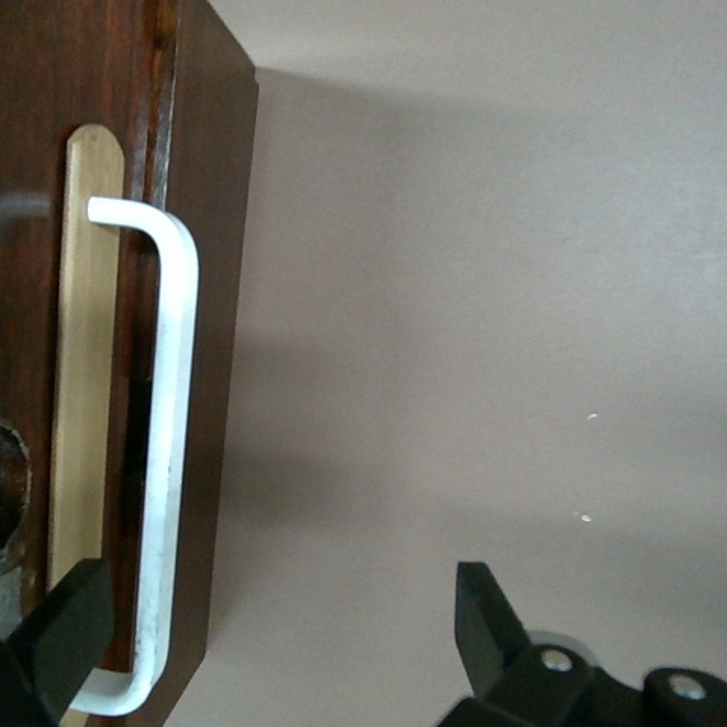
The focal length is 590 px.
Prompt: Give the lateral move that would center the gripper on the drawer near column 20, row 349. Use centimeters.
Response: 6.8 left

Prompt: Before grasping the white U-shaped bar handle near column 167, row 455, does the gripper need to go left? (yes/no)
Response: Yes.

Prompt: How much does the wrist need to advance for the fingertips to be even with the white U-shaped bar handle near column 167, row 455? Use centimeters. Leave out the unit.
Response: 1.7

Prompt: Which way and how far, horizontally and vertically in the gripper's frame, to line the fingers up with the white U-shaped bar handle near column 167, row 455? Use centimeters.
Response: 3.6 left and 3.5 up

